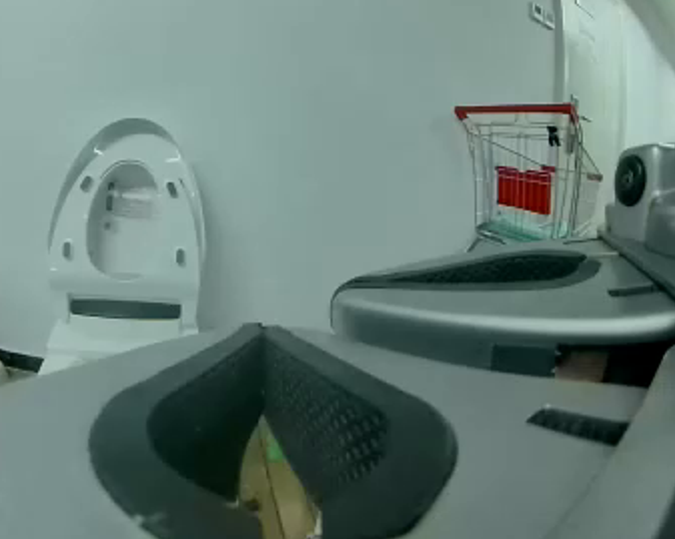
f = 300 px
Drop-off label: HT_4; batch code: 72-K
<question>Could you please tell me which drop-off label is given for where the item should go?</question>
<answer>The label is HT_4.</answer>
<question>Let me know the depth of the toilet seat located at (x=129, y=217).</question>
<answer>Around 27.7in.</answer>
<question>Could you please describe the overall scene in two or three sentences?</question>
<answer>The view looks past large grey gripper parts with dark textured pads in the foreground. Behind them is a plain pale wall, with a white toilet with its lid raised on the left and a wire shopping cart with red parts on the right. The whole picture has a slightly greenish tint.</answer>
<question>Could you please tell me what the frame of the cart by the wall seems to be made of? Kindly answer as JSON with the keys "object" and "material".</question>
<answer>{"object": "cart frame", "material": "metal wire"}</answer>
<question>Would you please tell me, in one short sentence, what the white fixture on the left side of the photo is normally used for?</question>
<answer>It is normally used as a toilet.</answer>
